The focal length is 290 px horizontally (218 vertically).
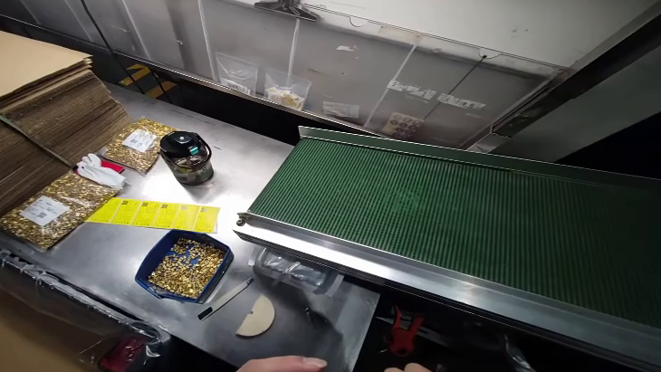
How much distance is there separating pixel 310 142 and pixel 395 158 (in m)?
0.203

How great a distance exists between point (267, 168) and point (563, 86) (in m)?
0.657

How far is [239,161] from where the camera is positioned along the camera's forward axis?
838 millimetres

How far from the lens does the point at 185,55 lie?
2.173ft

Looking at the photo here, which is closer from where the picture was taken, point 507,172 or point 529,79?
point 529,79

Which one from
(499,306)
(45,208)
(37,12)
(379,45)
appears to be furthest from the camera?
(37,12)

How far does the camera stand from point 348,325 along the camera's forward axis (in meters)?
0.660

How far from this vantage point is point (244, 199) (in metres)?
0.786

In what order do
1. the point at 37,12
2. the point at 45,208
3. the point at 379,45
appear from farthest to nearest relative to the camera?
the point at 37,12 > the point at 45,208 > the point at 379,45

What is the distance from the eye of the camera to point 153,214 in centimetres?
68.6

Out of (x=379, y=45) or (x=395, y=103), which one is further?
(x=395, y=103)

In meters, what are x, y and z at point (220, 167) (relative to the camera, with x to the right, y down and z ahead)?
(-0.335, -0.076, 0.820)

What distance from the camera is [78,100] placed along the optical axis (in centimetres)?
59.5

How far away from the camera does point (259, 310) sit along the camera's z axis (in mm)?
614

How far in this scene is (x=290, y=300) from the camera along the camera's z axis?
66.1 centimetres

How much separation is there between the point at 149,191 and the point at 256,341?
40.22 inches

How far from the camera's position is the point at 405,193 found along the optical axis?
59.9 cm

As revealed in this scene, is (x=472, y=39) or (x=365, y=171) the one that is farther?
(x=365, y=171)

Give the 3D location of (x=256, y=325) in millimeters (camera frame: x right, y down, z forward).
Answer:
(-158, 380, 604)

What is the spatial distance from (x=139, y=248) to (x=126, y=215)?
121mm

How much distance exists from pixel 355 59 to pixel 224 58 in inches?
12.63

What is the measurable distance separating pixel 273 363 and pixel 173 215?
2.045 feet

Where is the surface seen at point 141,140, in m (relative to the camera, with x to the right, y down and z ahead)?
(-0.556, -0.177, 0.753)
